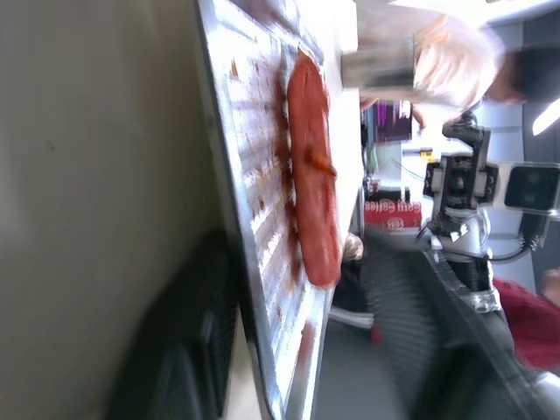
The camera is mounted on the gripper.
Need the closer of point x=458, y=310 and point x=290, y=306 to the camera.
point x=458, y=310
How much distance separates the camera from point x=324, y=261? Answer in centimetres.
14.7 cm
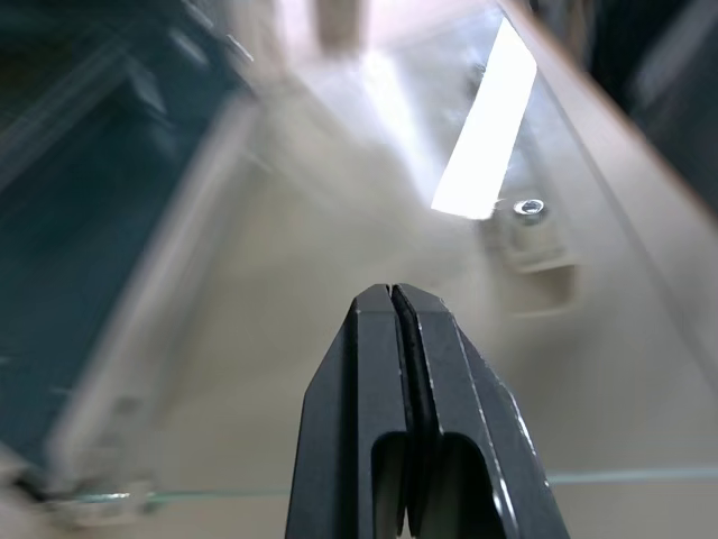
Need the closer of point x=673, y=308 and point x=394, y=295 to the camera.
point x=394, y=295
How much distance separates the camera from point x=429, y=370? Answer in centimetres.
6.5 cm
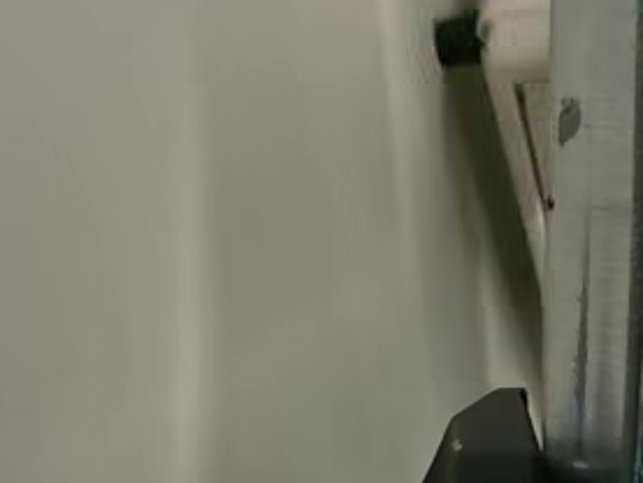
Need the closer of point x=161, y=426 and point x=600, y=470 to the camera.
point x=600, y=470
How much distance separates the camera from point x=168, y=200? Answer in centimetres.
13.9 cm
